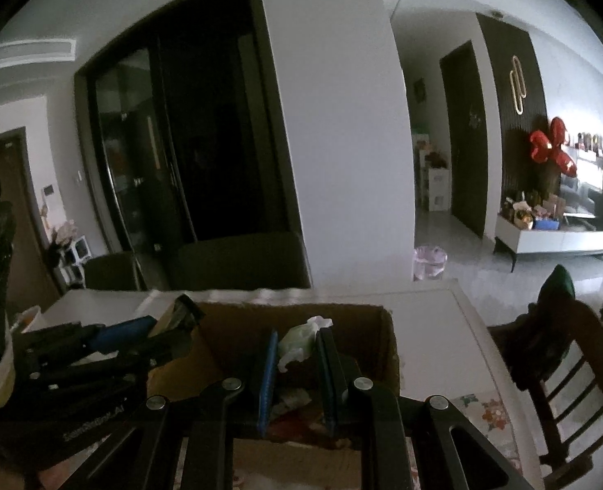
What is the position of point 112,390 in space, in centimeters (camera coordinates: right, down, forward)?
(-8.0, 6.0, 7.1)

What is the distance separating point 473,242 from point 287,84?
223.4cm

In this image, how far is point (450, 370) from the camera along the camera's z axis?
0.936 feet

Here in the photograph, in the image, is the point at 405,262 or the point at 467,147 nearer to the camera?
the point at 405,262

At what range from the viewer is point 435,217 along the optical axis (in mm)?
2881

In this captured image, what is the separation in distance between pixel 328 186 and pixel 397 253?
51.4cm

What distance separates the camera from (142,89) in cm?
117.3

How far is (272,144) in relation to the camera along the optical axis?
1.241m

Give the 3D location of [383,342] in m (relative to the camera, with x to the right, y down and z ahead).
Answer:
(0.079, 0.092, 0.220)

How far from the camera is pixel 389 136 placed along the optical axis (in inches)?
41.79

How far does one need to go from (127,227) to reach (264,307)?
1.880 metres

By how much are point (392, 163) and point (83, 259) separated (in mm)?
2307

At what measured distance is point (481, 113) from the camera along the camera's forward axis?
174.1cm

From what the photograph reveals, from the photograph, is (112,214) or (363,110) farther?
(112,214)

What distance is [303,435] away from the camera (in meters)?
0.227

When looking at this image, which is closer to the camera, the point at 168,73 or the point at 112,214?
the point at 168,73

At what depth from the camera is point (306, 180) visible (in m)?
1.199
